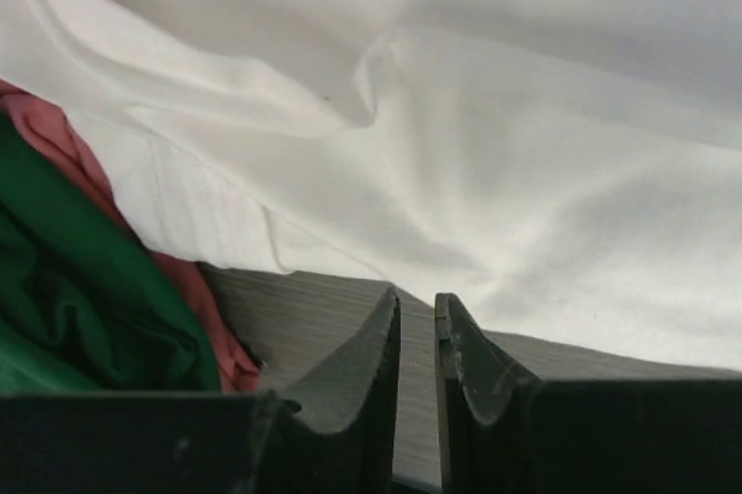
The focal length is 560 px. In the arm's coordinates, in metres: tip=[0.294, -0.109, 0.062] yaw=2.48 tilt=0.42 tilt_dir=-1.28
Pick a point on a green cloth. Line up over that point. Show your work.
Green cloth: at (64, 303)
Where the gripper would land: (463, 222)
Gap right in the image ~ -0.148 m
Gap up in the image ~ -0.046 m
Image right, in the arm's axes = (cos(yaw), sin(yaw)) = (cos(2.48), sin(2.48)) = (-0.789, 0.614)
Image up, in the arm's axes = (-sin(yaw), cos(yaw)) = (-0.614, -0.789)
Move = gap right * image right + gap up * image up = -0.148 * (-0.789, 0.614) + (-0.046) * (-0.614, -0.789) = (0.145, -0.055) m
Target = tip + move = (0.294, -0.109) + (0.145, -0.055) = (0.439, -0.164) m
Length of the move = sqrt(0.145**2 + (-0.055)**2) = 0.155 m
Lined up to begin with (within 0.02 m)? 0.155 >= 0.02, so no
